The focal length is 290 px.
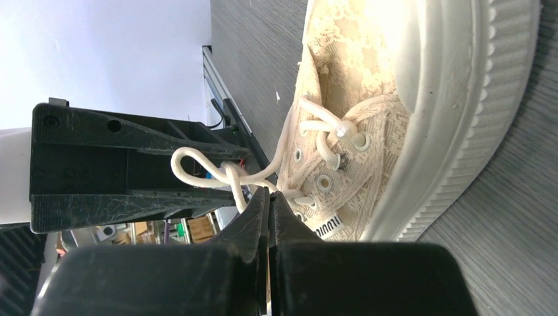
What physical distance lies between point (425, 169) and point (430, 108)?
2.7 centimetres

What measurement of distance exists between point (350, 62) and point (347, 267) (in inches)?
4.99

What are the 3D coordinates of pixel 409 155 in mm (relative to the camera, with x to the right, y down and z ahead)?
(51, -3, 108)

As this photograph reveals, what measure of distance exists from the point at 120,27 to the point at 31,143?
0.487 meters

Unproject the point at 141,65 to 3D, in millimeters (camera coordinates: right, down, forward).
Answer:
(-291, -209, 613)

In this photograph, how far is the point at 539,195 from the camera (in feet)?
0.347

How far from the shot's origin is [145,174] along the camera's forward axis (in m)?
0.195

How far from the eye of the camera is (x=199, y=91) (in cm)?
71.9

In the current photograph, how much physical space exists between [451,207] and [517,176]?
0.035 meters

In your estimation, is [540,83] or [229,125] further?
[229,125]

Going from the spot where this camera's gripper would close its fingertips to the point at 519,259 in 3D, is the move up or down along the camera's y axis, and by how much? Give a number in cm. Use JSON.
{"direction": "down", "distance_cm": 2.3}

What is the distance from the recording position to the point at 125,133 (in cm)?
16.9

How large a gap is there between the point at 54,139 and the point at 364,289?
18.9 centimetres

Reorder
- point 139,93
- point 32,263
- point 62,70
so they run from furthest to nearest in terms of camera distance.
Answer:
point 32,263, point 139,93, point 62,70

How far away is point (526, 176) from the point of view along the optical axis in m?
0.109

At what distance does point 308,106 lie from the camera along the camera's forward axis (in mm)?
142

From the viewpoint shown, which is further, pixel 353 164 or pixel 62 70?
pixel 62 70

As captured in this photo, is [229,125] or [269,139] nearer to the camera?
[269,139]

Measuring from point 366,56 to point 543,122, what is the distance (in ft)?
0.228

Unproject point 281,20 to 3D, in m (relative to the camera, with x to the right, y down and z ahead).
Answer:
(0.006, -0.136, 0.272)

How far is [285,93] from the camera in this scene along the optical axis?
0.296 metres

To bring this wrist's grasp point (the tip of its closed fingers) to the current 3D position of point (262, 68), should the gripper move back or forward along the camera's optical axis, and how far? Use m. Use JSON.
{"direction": "forward", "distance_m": 0.192}

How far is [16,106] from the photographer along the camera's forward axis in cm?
56.6

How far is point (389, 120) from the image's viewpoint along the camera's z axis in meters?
0.107

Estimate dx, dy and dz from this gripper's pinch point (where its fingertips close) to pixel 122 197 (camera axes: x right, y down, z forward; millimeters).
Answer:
(-88, 3, 19)

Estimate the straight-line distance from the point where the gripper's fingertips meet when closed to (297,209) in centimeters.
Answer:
2.3

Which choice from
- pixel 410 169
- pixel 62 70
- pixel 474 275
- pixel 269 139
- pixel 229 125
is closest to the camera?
pixel 410 169
